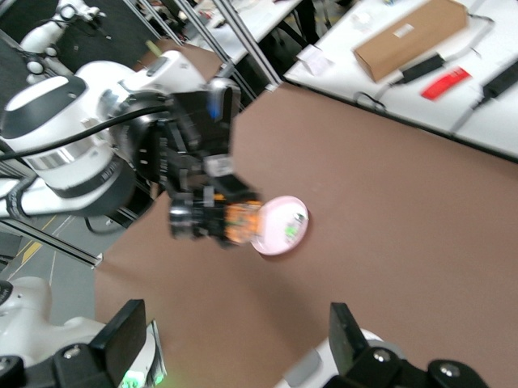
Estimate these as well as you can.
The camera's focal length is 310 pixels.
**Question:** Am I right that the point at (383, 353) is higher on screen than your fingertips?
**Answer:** no

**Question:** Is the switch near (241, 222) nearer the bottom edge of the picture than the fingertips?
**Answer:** no

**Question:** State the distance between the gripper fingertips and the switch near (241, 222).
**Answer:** 0.164m

